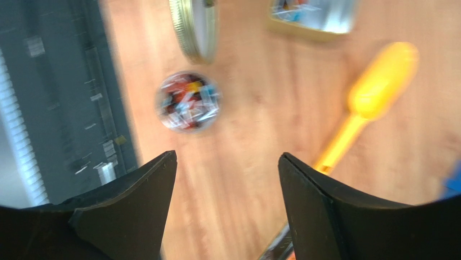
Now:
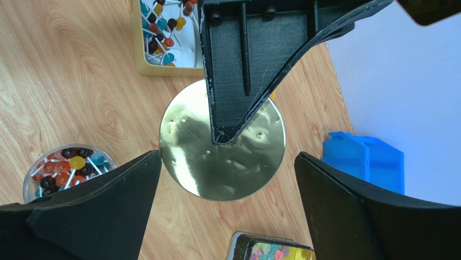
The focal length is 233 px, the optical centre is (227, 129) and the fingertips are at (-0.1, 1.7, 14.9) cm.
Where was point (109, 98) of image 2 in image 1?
[232, 43]
